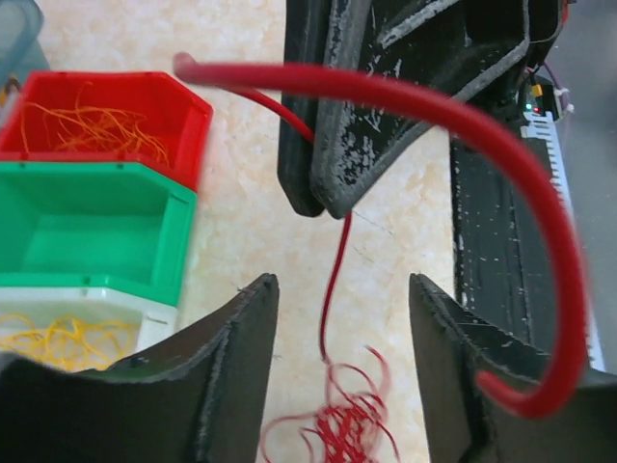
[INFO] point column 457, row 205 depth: 17.8 in
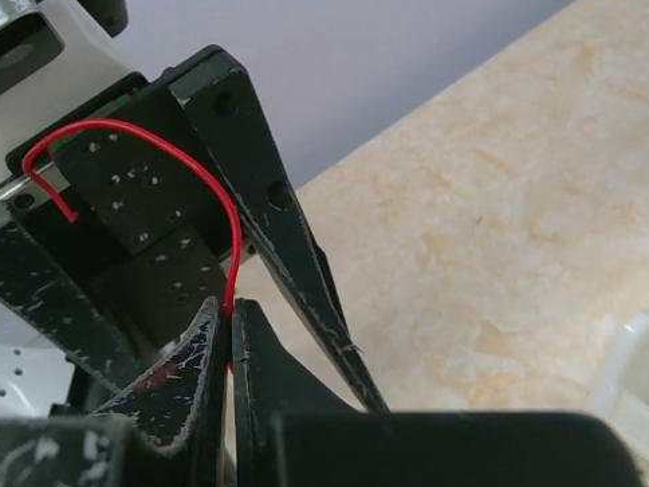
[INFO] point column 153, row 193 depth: 7.1 in
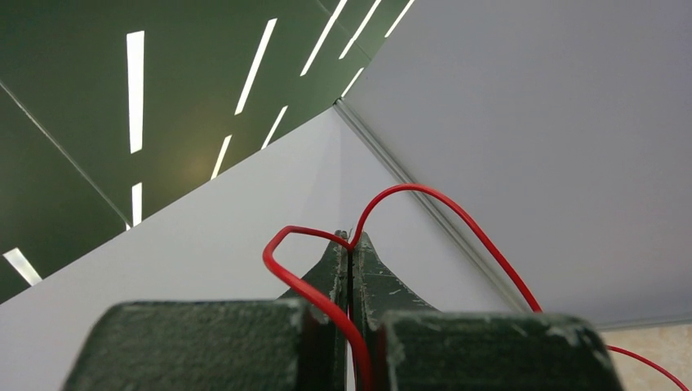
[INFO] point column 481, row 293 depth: 42.2 in
